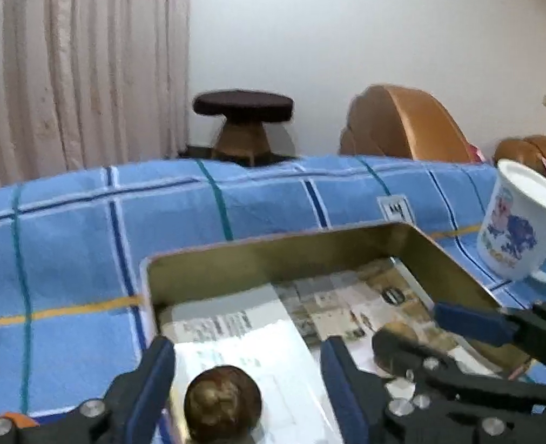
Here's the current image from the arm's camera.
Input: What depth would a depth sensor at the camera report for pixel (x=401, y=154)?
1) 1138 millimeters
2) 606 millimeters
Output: 1) 1138 millimeters
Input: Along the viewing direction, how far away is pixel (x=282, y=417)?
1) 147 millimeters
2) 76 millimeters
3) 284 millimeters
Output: 1) 147 millimeters
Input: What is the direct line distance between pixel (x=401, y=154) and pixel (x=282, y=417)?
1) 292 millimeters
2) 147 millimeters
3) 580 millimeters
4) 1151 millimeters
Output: 4) 1151 millimeters
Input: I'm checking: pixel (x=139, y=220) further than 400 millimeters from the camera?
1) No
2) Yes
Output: 1) No
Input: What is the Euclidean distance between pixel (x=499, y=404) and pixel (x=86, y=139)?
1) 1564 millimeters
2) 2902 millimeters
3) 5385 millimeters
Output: 1) 1564 millimeters
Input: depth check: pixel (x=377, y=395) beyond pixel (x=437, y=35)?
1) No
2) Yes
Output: 1) No
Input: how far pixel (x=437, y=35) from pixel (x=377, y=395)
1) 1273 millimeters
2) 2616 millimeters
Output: 2) 2616 millimeters
